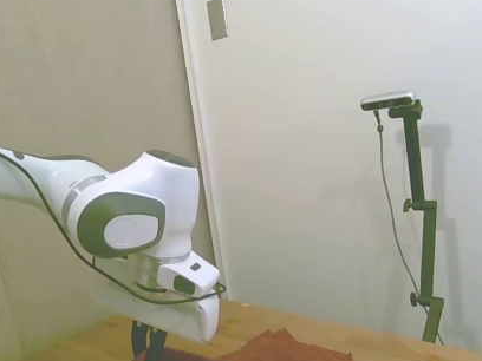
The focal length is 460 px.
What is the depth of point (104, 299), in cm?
70.9
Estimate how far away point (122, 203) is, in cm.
54.7
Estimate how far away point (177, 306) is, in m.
0.670
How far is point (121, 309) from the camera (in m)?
0.704
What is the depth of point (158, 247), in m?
0.622
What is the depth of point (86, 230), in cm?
54.0
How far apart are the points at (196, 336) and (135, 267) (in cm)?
13.5
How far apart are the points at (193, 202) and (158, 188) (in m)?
0.057
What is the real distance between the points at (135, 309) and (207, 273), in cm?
12.9
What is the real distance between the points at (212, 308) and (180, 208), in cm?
15.3
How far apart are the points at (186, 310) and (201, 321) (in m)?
0.029
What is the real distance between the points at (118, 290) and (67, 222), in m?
0.166
